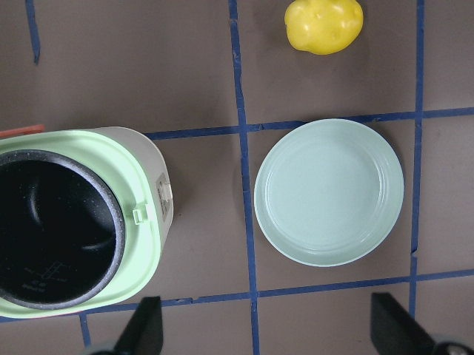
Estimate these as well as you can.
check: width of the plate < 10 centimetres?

No.

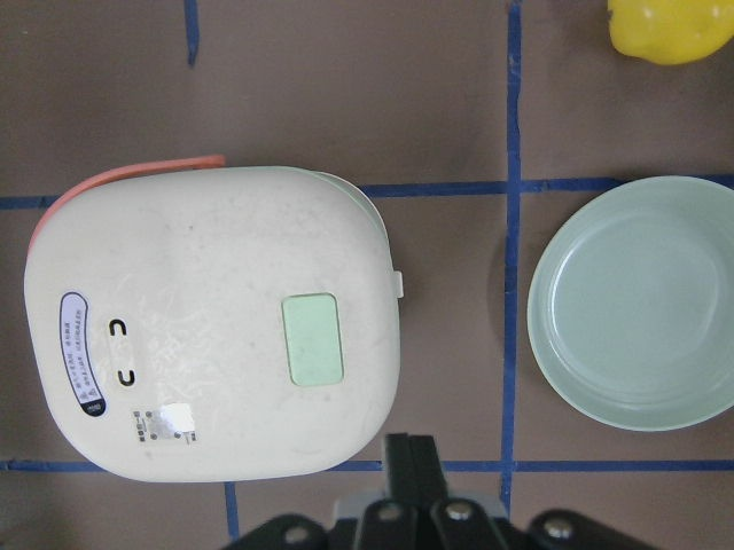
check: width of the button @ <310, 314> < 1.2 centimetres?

No.

